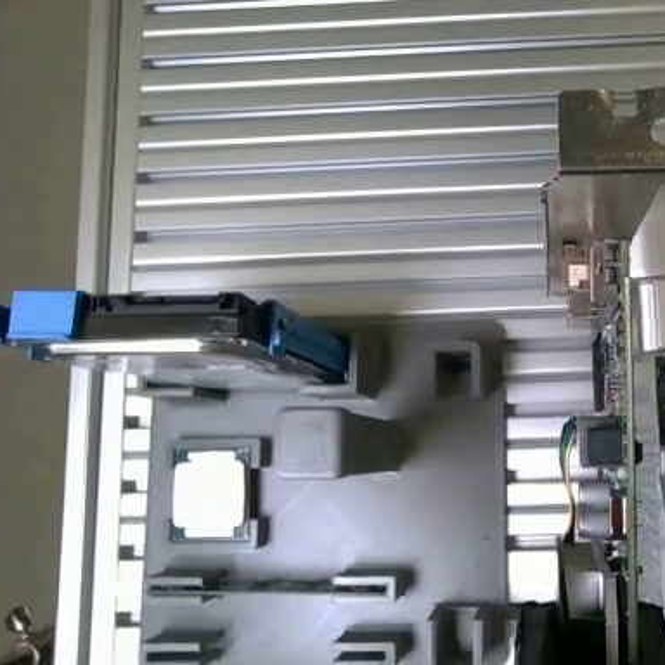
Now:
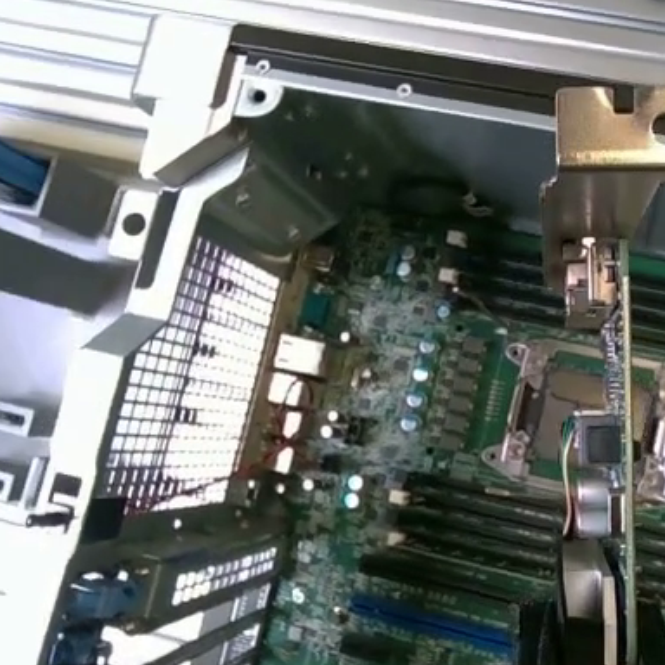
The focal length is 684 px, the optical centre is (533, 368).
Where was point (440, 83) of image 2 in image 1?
out of view
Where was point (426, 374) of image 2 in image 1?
out of view
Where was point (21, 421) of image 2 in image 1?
[379, 591]
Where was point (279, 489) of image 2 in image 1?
hidden
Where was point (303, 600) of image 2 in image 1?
out of view
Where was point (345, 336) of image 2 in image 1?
out of view
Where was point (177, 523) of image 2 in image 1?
hidden
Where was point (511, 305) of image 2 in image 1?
out of view
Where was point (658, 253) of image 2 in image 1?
out of view
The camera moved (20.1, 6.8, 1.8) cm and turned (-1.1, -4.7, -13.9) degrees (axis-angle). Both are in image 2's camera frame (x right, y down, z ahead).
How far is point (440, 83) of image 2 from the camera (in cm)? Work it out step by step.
Same point in image 1: out of view, so can't triangulate
Estimated depth ≈ 21.9 cm
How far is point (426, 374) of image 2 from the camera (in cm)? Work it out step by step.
Same point in image 1: out of view, so can't triangulate
Estimated depth ≈ 35.4 cm
